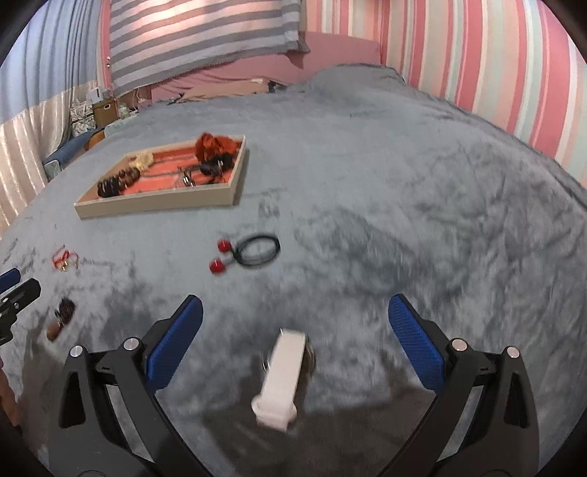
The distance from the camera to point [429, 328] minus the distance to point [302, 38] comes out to -1.214 m.
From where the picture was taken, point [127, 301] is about 0.185 m away.
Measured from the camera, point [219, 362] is 0.160 m away.
